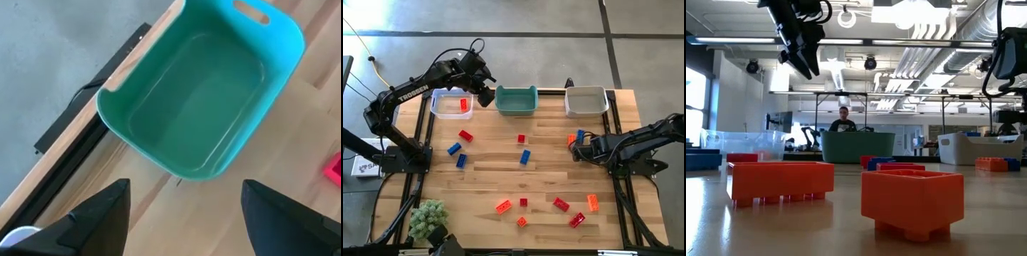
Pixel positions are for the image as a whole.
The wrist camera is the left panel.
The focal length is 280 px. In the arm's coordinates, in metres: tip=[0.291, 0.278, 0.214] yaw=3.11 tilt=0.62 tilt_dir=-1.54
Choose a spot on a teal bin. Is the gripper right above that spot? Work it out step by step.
Teal bin: pixel (199, 98)
Where the gripper would land: (184, 212)
Gap right in the picture ≈ 0.021 m
Gap up in the picture ≈ 0.136 m
Picture right, in the arm's axes = (cos(yaw), sin(yaw)) = (cos(3.11), sin(3.11)) = (-1.000, 0.032)
Picture up, in the arm's axes = (-sin(yaw), cos(yaw)) = (-0.032, -1.000)
Move = gap right × picture right + gap up × picture up = 0.021 × (-1.000, 0.032) + 0.136 × (-0.032, -1.000) = (-0.025, -0.135) m
Target = tip + move = (0.291, 0.278) + (-0.025, -0.135) = (0.266, 0.143) m
Length of the move = √((-0.025)² + (-0.135)²) = 0.137 m
Lined up (within 0.02 m)? 0.137 ≥ 0.02, so no
